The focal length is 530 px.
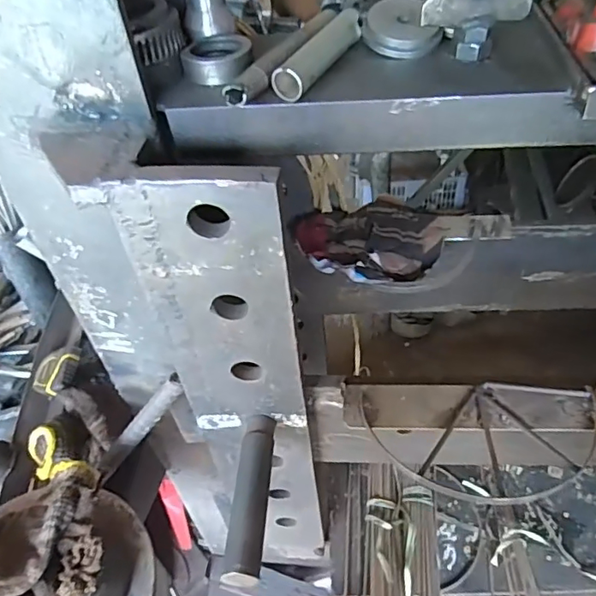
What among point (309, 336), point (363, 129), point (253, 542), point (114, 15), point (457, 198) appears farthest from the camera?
point (457, 198)

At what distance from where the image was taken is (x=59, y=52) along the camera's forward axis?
386mm

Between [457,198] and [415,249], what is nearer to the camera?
[415,249]

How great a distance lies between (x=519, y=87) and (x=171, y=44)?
0.927ft

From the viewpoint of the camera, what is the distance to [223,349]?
50.5 cm

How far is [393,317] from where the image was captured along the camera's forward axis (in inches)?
67.73

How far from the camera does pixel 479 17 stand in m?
0.412

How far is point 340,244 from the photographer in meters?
0.689

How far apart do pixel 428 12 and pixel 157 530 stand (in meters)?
1.308

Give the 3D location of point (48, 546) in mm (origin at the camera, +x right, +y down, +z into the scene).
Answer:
(-223, 222, 504)

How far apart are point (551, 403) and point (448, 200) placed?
5.119 feet

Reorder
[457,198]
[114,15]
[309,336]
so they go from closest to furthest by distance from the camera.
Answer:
[114,15]
[309,336]
[457,198]

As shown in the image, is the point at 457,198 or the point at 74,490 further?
the point at 457,198

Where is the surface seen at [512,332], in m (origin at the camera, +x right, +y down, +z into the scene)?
(0.687, 0.107, 1.683)

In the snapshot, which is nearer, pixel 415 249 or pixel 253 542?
pixel 253 542

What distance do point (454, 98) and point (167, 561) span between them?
4.300 feet

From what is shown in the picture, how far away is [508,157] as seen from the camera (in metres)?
1.899

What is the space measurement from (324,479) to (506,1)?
900 millimetres

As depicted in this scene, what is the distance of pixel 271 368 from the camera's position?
526 millimetres

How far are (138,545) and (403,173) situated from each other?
1739 mm

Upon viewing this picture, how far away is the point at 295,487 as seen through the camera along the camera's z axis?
736 mm

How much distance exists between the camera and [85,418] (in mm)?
694

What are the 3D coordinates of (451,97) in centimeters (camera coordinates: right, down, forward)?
(11.7, -15.3, 39.3)
